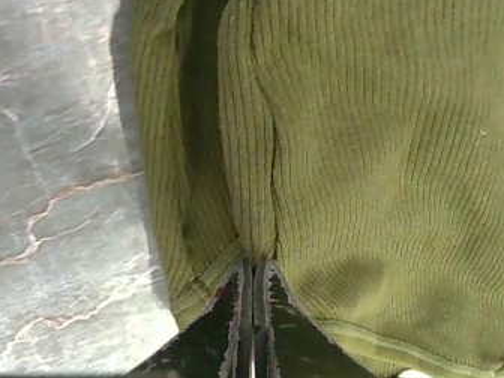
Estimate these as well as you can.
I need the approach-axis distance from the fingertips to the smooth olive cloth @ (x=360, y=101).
0.041 m forward.
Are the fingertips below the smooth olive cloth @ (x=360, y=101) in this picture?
Yes.
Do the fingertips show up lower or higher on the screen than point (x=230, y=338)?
In the camera image, the fingertips appear higher than point (x=230, y=338).
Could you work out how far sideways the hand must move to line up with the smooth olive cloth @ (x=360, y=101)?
Best guess: 0.029 m to the right.
